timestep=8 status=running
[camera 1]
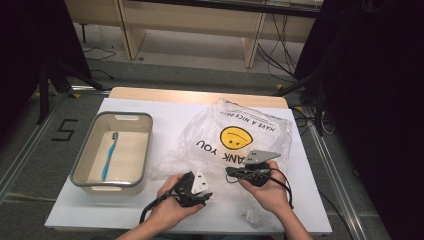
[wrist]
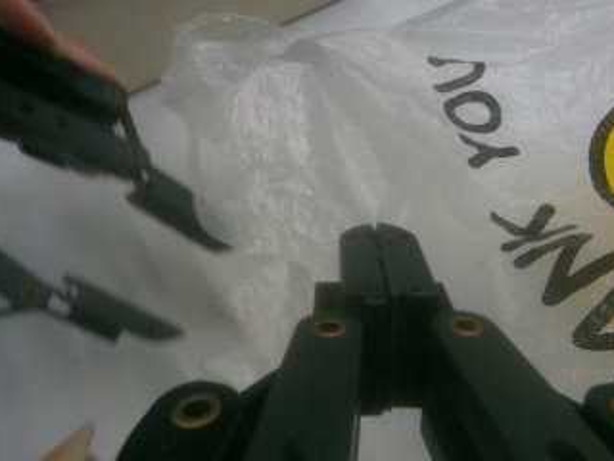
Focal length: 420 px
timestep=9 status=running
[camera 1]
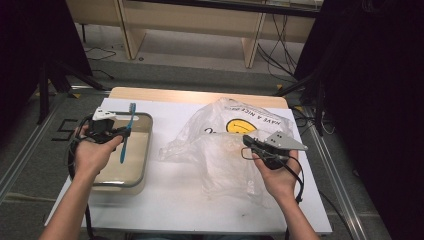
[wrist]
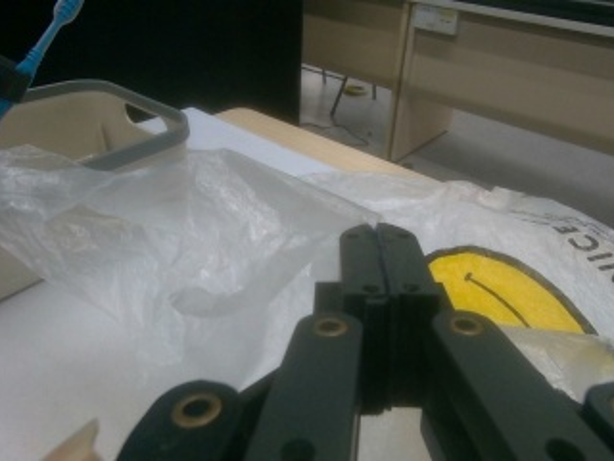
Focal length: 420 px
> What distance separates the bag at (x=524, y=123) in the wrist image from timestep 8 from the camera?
That's 9.4 inches.
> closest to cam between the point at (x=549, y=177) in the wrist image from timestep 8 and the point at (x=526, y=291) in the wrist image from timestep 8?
I'd say the point at (x=526, y=291) in the wrist image from timestep 8.
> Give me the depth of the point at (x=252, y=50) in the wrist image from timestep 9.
It's 52.9 inches away.
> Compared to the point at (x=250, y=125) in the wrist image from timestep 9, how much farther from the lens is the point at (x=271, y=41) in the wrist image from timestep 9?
By about 28.0 inches.
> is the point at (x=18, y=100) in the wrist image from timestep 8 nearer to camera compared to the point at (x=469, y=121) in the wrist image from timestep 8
yep
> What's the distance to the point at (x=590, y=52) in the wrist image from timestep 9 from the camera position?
50.4 inches, roughly.
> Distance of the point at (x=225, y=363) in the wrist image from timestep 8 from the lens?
It's roughly 7.2 inches from the lens.
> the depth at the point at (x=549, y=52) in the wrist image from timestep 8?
Close to 10.8 inches.
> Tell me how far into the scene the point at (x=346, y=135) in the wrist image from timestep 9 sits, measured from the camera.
Maybe 86.6 inches.
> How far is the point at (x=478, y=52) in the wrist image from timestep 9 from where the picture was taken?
59.0 inches from the camera.
